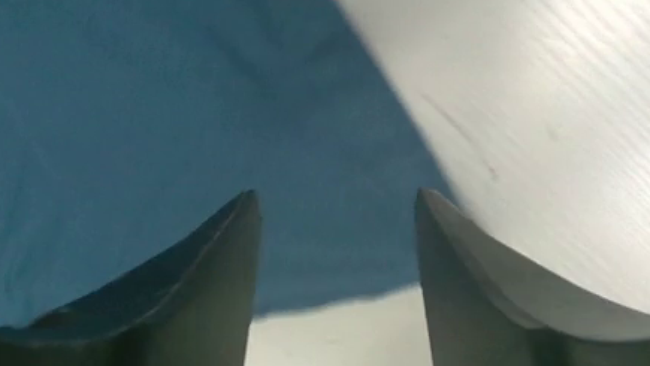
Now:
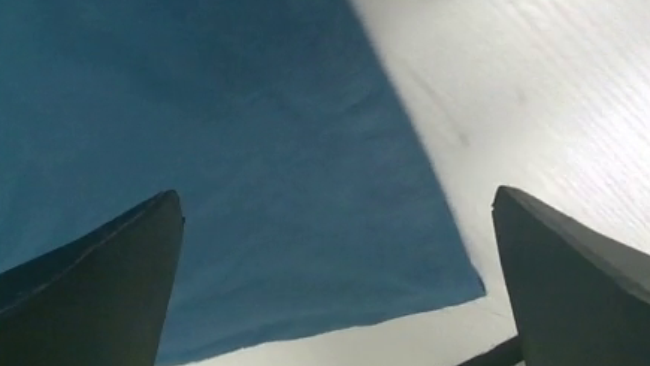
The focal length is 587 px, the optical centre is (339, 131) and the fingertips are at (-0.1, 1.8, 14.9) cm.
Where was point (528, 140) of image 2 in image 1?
[563, 176]
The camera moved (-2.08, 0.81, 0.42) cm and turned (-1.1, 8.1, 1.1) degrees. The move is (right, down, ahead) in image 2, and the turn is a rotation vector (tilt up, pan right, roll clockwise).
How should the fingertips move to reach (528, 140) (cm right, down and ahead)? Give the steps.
In image 1: (563, 176)
Lens distortion: small
With the camera's turn undone = (563, 176) rotated by (1.1, -8.1, -1.1) degrees = (473, 160)
Disparity in x = 473 − 528 = -55 px
Pixels from centre = 473 − 339 = 134 px
Depth = (focal length × move right − pixels from centre × move ahead) ÷ disparity = (587 × (-2.08) − 134 × 0.42) ÷ (-55) = (-1220.96 − 56.28) ÷ (-55) = -1277.24 ÷ (-55) = 23.2 cm
Right of the camera = (x − centre x) × depth ÷ focal length = (528 − 339) × 23.2 ÷ 587 = 7.5 cm
Down from the camera = (y − centre y) × depth ÷ focal length = (140 − 131) × 23.2 ÷ 587 = 0.4 cm
From the fingertips = (right, down, depth) − fingertips = (7.5, 0.4, 23.2) − (-0.1, 1.8, 14.9) = (7.6, -1.4, 8.3) cm
Would the fingertips close on that exact spot? no
